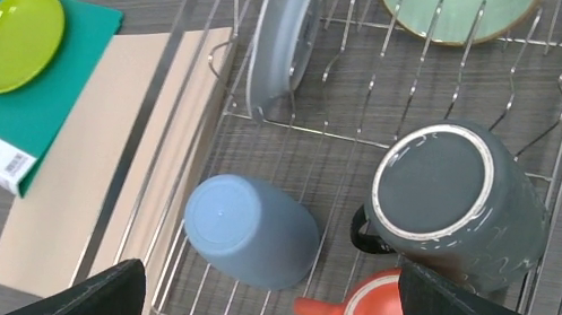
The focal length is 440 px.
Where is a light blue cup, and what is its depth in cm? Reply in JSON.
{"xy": [247, 227], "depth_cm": 26.1}
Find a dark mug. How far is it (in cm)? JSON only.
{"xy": [452, 203], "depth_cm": 24.4}
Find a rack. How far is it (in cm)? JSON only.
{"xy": [378, 80], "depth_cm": 40.0}
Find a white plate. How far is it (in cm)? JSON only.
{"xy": [290, 17], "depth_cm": 30.5}
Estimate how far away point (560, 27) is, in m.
0.359
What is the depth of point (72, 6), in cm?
54.6
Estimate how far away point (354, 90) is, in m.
0.405
